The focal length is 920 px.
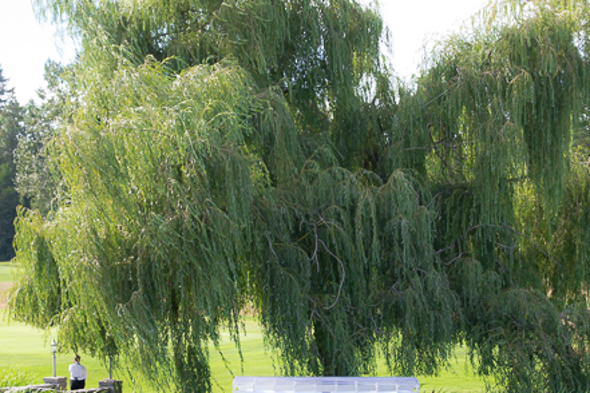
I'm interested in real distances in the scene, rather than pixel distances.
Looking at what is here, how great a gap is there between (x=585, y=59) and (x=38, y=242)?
1286cm

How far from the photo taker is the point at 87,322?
1872 cm

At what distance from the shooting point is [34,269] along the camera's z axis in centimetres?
2051

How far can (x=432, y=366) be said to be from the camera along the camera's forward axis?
19.9m

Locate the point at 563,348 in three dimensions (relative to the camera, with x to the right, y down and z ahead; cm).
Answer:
(594, 335, 2000)

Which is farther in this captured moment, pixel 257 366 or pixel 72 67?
pixel 257 366

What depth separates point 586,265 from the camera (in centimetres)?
2178

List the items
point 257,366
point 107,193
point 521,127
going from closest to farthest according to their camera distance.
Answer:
point 107,193 < point 521,127 < point 257,366

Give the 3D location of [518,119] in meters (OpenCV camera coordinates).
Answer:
(4.91, -1.66, 20.44)

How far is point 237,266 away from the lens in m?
18.6

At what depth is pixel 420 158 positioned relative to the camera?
20877mm

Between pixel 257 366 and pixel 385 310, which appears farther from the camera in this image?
pixel 257 366

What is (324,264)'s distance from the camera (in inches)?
753

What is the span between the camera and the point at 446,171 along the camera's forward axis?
21.1 meters

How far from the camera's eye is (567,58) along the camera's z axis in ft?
68.6

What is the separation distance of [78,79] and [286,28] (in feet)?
15.2

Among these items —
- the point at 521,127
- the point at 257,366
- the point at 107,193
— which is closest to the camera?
the point at 107,193

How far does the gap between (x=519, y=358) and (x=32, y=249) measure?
10943 millimetres

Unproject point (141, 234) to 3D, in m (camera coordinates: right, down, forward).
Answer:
(-2.92, 0.73, 17.45)

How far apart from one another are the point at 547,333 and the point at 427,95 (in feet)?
19.4

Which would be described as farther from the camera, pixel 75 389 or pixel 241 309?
pixel 75 389

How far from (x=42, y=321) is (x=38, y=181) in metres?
43.3

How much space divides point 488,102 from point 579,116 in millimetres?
2470
